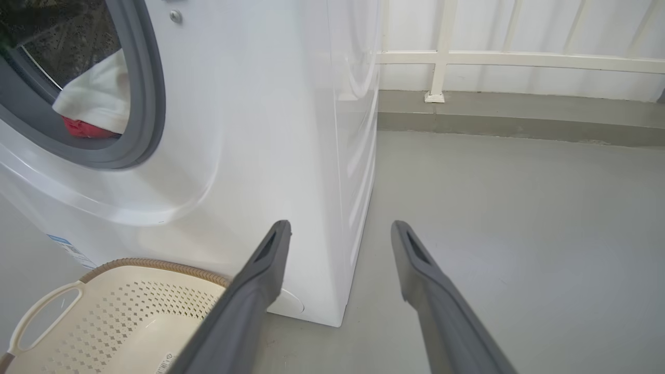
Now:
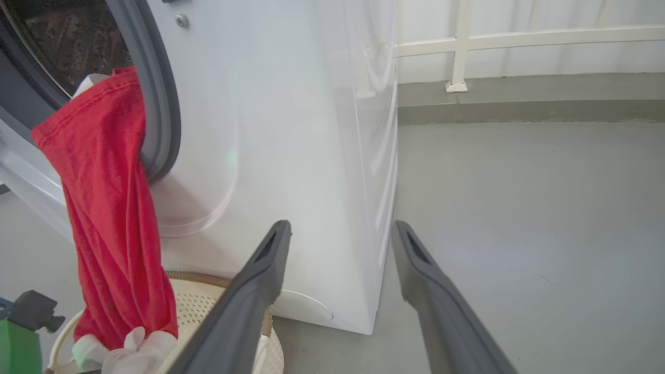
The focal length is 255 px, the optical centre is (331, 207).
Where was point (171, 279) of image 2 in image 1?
[143, 267]
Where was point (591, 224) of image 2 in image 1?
[544, 233]
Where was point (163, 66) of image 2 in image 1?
[153, 56]
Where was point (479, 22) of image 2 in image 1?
[460, 37]
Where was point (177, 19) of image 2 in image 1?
[171, 15]
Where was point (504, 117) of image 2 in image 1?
[476, 130]
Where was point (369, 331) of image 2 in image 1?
[337, 324]
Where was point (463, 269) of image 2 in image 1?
hidden
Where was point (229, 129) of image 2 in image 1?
[215, 123]
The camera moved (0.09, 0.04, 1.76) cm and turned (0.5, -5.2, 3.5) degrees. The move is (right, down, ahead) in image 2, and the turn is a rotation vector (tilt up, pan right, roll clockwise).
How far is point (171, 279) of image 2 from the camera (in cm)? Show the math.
Match in image 1: (143, 267)
Lens distortion: small
With the camera's turn undone = (143, 267) rotated by (-0.5, 5.2, -3.5) degrees = (180, 276)
Shift in x = 180 - 171 = 9 px, too small to triangulate
Depth by eye ~ 44.5 cm
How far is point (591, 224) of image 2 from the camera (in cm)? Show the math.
Match in image 1: (544, 233)
Lens distortion: too large to triangulate
Depth by eye ~ 50.7 cm
